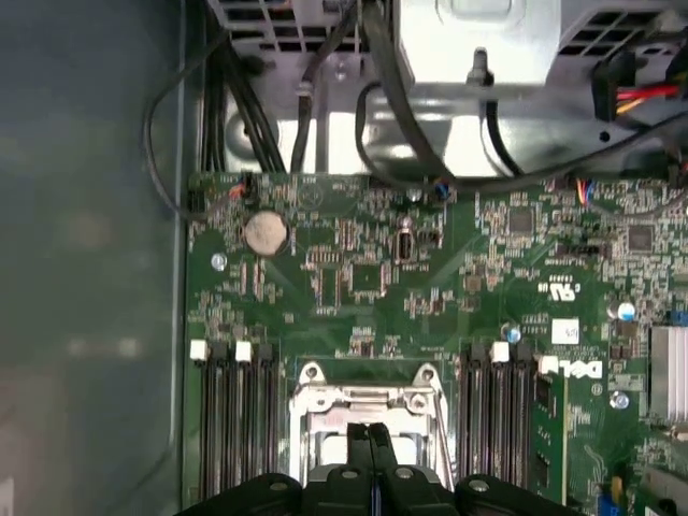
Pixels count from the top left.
Input: Let me know the depth of the surface at (x=316, y=242).
1. 34.5 cm 2. 20.7 cm
Output: 2
Input: what depth is the surface at (x=180, y=317) at
1. 14.4 cm 2. 20.5 cm 3. 10.1 cm
Output: 2
Input: depth of the surface at (x=526, y=314)
1. 36.4 cm 2. 114.5 cm 3. 20.5 cm 4. 64.5 cm
Output: 3
Input: What's the depth to the surface at (x=665, y=411)?
1. 19.3 cm 2. 8.8 cm
Output: 1
Input: How far from the camera would you say the surface at (x=572, y=381) is?
1. 20.4 cm 2. 14.2 cm
Output: 1
Input: How far off is the surface at (x=243, y=350) from whoever took this picture?
1. 66.6 cm 2. 125.1 cm 3. 35.4 cm 4. 18.9 cm
Output: 4
